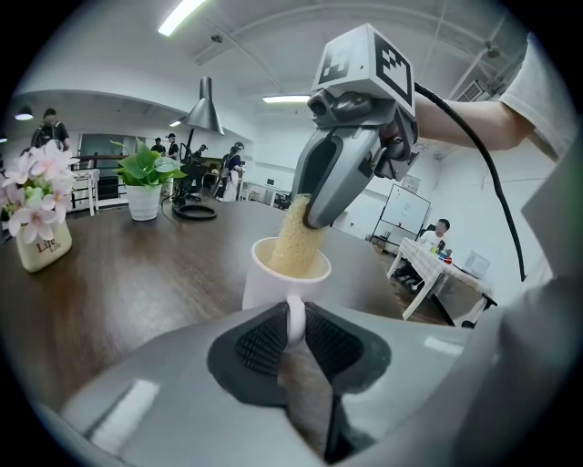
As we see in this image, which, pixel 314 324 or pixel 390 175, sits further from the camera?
pixel 390 175

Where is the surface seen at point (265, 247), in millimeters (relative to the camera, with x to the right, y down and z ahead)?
(-30, 13, 145)

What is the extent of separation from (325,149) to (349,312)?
154mm

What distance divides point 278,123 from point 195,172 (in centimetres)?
301.9

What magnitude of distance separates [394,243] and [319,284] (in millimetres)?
4346

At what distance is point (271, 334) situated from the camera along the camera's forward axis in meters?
0.077

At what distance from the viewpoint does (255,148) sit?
161.43 inches

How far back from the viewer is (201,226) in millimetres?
342

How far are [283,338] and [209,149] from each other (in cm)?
524.5

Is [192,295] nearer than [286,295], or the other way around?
[286,295]

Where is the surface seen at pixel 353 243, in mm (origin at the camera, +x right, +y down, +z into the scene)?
(280, 34, 607)

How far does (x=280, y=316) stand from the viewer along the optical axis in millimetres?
90

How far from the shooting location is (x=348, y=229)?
12.357 feet

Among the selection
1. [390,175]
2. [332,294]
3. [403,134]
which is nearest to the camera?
[403,134]

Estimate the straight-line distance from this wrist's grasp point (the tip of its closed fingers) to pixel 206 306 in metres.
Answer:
0.125

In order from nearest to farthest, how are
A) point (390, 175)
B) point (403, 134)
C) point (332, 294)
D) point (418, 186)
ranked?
point (403, 134)
point (390, 175)
point (332, 294)
point (418, 186)

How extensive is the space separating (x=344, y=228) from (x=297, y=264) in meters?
3.949

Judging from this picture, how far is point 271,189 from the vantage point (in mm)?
3611

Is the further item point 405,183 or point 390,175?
point 405,183

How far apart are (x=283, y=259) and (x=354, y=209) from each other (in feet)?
12.989

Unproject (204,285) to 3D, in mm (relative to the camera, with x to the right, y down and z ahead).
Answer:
(-128, 71, 171)

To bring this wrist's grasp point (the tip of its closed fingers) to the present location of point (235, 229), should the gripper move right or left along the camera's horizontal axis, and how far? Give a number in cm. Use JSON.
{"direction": "left", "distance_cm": 18.1}

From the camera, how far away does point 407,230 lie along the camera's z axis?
3203mm

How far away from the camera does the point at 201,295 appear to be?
0.153 m

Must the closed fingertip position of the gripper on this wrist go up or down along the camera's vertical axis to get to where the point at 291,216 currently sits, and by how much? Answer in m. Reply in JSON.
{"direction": "up", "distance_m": 0.071}

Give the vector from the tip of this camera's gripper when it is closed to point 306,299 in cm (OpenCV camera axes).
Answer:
(0.4, 0.5, 0.8)

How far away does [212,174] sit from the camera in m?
3.535
